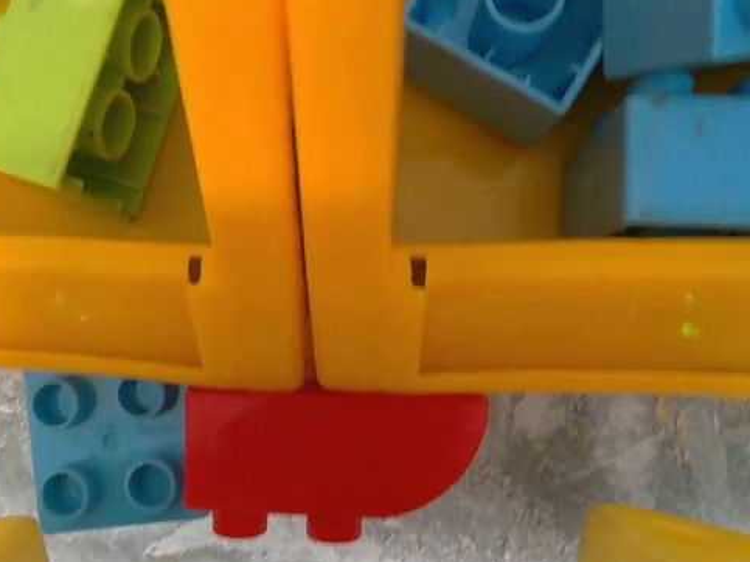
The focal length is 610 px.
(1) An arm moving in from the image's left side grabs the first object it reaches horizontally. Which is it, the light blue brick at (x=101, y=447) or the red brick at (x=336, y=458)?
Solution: the light blue brick
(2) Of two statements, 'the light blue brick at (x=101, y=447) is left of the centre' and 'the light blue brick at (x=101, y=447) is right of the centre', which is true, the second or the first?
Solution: the first
